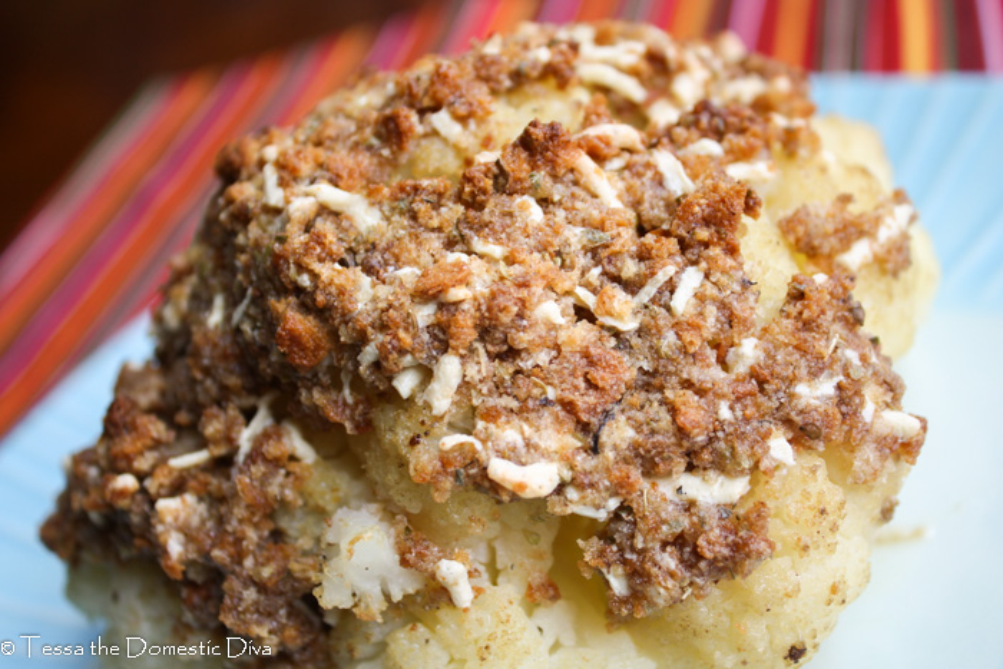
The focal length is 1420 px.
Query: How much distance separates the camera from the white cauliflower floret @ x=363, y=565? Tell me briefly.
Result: Close to 21.5 cm.
